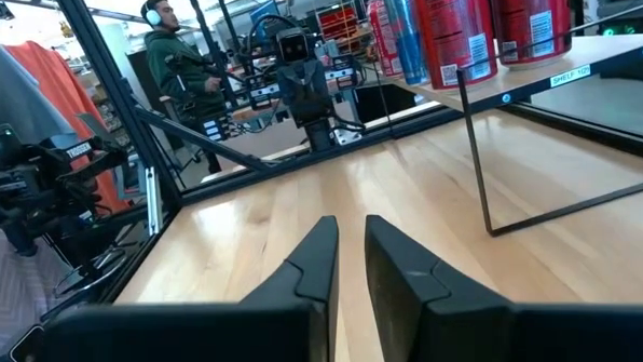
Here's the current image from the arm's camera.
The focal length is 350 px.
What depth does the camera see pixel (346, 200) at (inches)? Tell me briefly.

The estimated depth of pixel (346, 200) from the camera is 21.9 inches.

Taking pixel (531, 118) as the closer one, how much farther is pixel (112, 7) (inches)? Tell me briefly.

Taking pixel (531, 118) as the reference, pixel (112, 7) is farther away by 105.1 inches.

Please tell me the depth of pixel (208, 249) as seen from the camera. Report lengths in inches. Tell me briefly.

From where the picture was taken, pixel (208, 249) is about 21.9 inches away.

